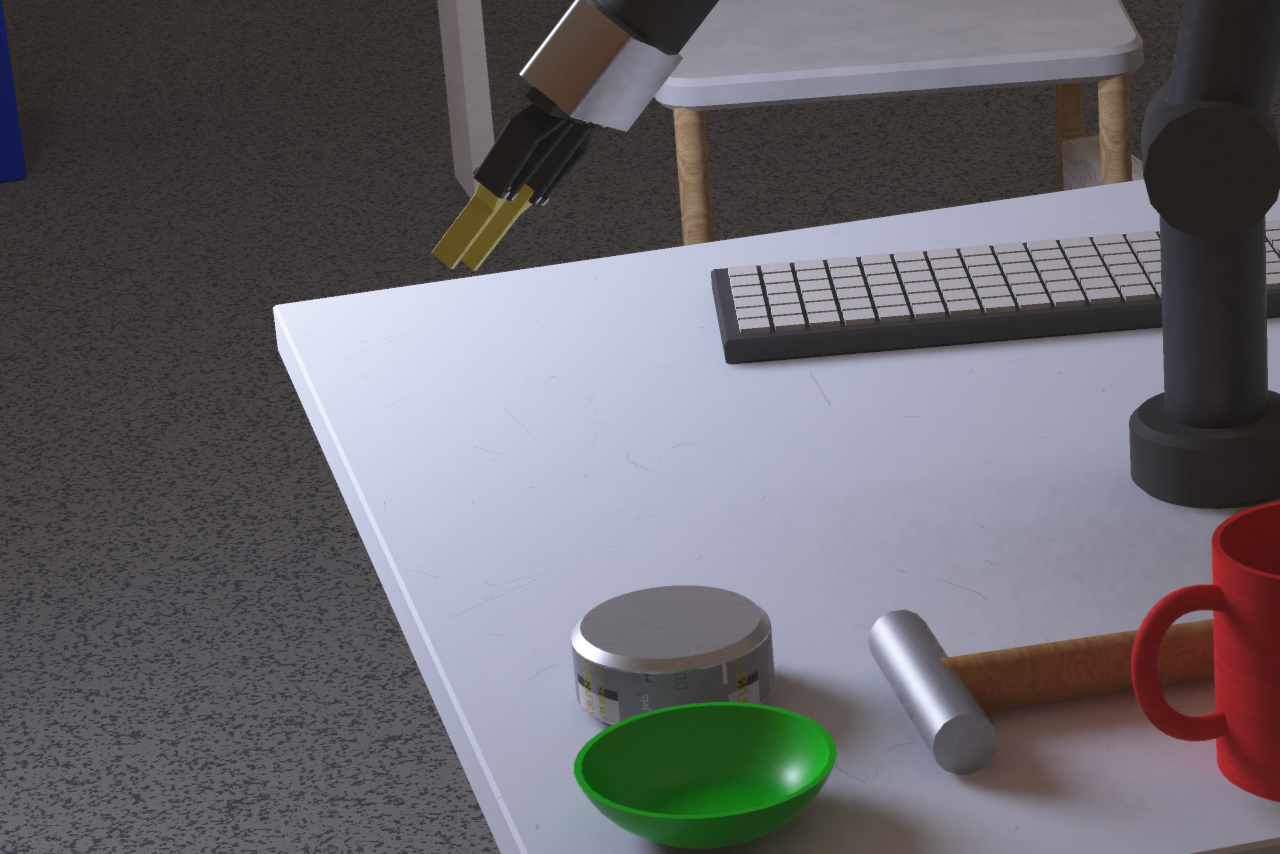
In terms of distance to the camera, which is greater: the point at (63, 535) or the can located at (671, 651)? the point at (63, 535)
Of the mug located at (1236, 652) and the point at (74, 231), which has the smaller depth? the mug located at (1236, 652)
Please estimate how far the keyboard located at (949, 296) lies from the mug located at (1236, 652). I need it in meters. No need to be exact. 0.6 m
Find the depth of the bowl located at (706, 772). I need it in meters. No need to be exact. 1.4 m
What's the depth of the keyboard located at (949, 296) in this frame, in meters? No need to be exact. 1.9 m
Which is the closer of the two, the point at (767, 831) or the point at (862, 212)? the point at (767, 831)
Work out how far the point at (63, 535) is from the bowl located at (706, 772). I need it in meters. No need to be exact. 2.1 m
